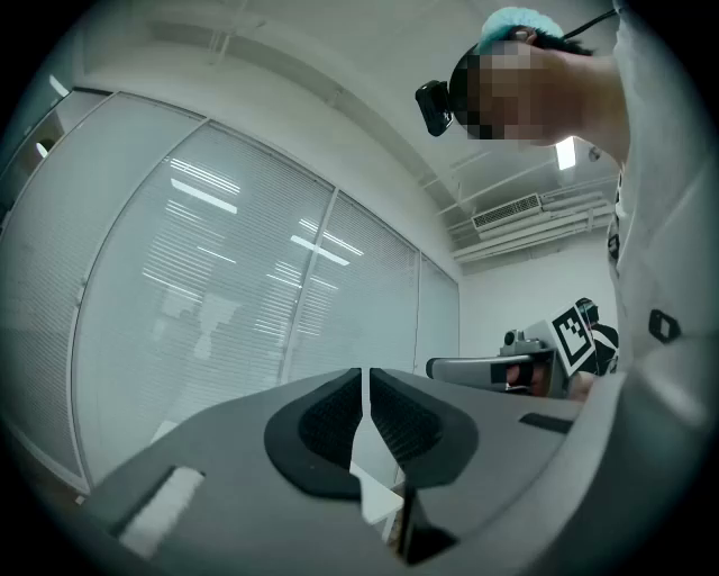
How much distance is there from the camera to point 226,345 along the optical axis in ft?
2.084

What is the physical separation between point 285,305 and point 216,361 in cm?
43.5

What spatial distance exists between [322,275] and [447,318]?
1569mm

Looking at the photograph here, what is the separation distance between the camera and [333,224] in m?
1.125

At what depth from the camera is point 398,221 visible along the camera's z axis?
1.581 m

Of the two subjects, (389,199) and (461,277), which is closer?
(389,199)

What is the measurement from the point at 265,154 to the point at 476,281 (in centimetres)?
273.9

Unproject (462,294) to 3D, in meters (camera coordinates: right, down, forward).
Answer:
(1.444, 0.100, 2.207)

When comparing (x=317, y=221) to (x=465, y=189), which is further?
(x=465, y=189)

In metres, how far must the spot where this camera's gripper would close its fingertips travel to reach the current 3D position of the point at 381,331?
1.128

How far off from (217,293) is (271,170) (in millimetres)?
829

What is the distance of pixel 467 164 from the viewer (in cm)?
156.4

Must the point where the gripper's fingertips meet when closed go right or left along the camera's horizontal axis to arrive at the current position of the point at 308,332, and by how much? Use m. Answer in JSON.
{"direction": "left", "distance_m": 0.294}

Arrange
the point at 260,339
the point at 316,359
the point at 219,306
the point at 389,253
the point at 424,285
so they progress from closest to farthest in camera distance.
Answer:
the point at 219,306
the point at 260,339
the point at 316,359
the point at 389,253
the point at 424,285

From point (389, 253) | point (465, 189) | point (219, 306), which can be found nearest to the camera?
point (219, 306)

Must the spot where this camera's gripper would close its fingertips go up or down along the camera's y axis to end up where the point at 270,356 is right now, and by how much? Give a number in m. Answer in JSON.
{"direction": "down", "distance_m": 0.288}

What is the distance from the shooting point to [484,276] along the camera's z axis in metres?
2.090

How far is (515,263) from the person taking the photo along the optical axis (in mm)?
1833

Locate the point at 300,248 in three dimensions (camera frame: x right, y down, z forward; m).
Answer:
(-0.357, -0.232, 0.957)

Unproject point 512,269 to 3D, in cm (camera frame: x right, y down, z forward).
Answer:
(205.1, -24.0, 183.6)

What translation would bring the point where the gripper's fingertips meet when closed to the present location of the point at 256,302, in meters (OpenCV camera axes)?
(-0.523, 0.020, 0.651)

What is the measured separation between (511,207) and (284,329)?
251.4 cm

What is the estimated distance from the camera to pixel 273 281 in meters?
0.830

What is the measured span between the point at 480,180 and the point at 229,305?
276.5 centimetres

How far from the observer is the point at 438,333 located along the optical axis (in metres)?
1.660

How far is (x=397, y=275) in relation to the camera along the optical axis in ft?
4.683

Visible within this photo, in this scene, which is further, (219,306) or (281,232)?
(281,232)
